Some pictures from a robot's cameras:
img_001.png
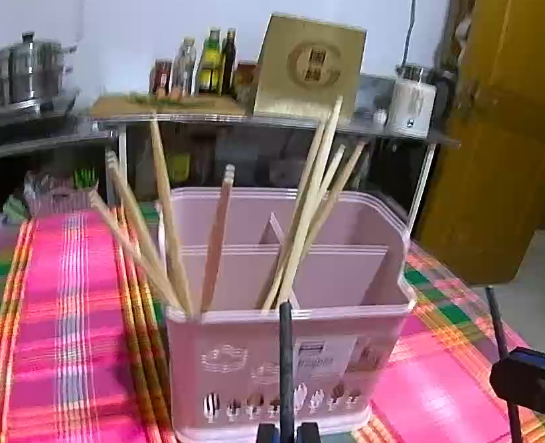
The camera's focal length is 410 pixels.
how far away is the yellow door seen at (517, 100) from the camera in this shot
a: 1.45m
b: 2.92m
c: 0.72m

a

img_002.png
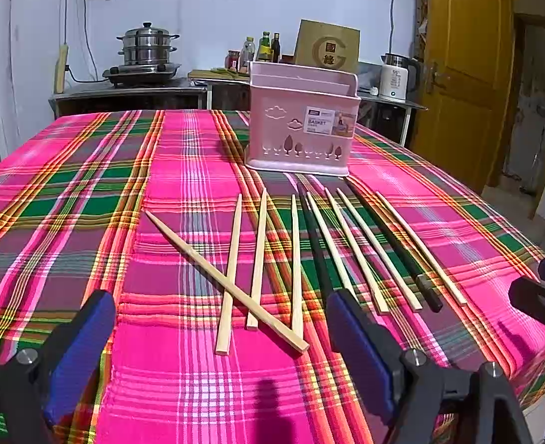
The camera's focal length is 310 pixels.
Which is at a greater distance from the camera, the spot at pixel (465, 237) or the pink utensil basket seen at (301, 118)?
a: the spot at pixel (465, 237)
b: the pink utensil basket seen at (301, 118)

b

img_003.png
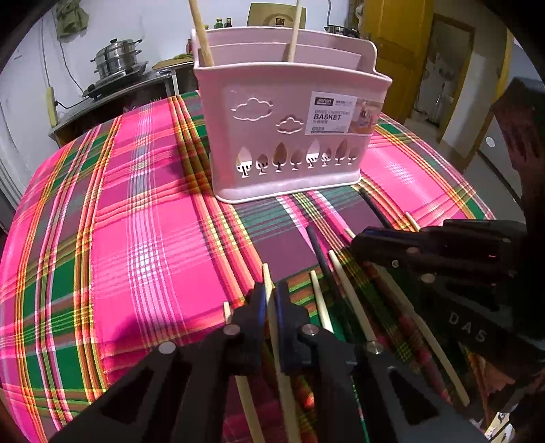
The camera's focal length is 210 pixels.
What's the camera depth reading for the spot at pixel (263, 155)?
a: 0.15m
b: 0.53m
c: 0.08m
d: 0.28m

a

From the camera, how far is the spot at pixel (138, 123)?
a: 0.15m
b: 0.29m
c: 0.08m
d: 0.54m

b

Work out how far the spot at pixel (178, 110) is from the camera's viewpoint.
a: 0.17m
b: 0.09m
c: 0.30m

c

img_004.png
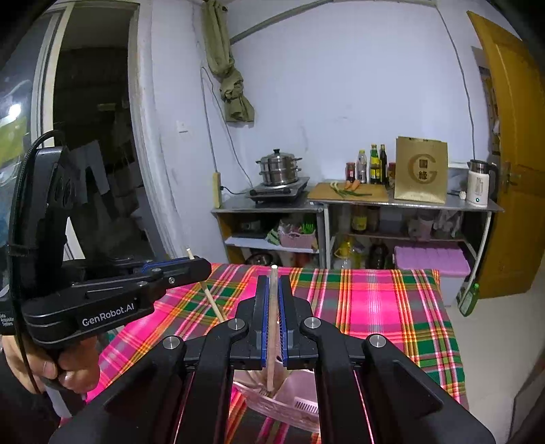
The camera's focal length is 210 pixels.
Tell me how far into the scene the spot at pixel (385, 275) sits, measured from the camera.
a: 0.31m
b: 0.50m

b

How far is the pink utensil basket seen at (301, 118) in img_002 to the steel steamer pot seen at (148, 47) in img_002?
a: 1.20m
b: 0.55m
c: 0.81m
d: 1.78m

a

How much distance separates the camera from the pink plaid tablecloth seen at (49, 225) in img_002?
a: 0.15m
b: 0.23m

b

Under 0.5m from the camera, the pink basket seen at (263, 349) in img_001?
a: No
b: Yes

b

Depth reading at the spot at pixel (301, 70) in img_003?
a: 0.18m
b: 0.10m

b

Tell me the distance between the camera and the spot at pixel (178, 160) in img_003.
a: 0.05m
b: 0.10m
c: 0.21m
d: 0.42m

c

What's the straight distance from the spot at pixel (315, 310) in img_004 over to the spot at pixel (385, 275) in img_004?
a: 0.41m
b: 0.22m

b

